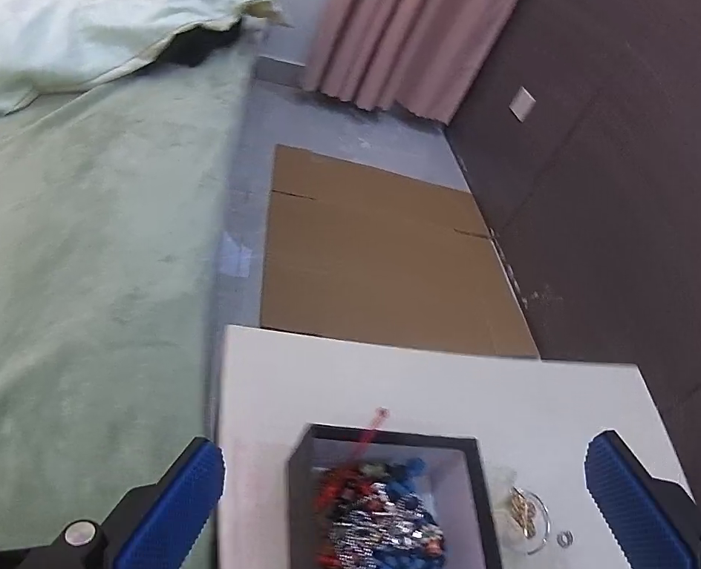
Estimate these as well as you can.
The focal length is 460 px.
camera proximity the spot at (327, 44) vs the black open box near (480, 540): the black open box near (480, 540)
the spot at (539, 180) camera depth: 121.3 cm
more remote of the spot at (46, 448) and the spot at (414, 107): the spot at (414, 107)
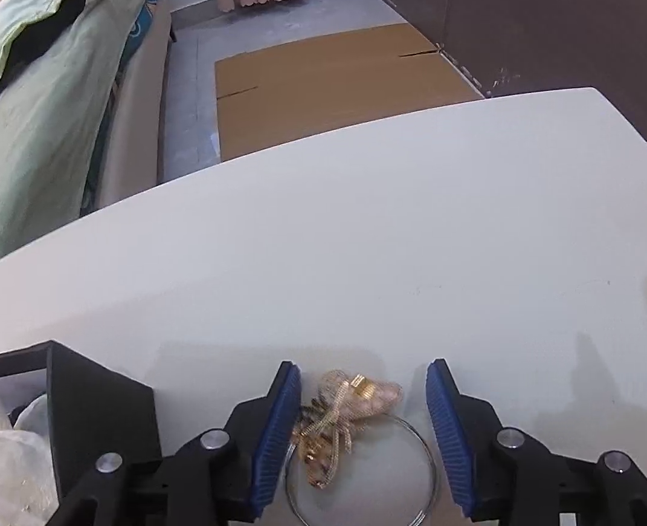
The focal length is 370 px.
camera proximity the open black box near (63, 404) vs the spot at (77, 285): the open black box near (63, 404)
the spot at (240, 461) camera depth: 7.3 cm
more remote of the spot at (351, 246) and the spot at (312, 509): the spot at (351, 246)
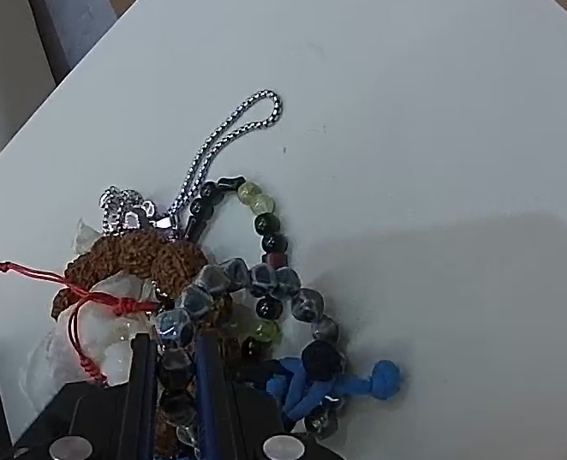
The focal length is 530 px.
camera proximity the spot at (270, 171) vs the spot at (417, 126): the spot at (417, 126)
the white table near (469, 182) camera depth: 15.4 cm
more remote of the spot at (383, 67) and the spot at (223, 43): the spot at (223, 43)
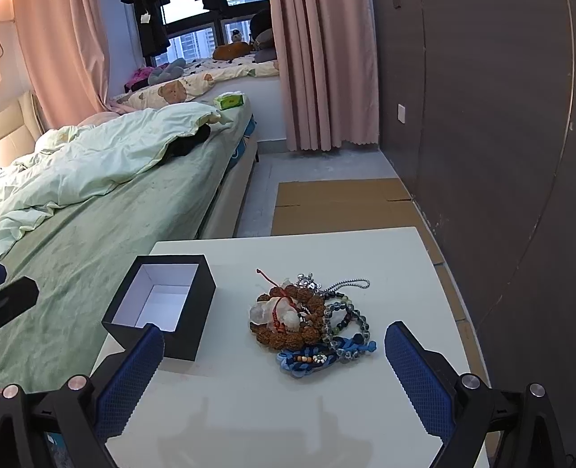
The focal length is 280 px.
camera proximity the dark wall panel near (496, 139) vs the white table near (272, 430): the white table
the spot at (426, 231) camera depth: 108.9 cm
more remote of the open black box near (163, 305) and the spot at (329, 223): the spot at (329, 223)
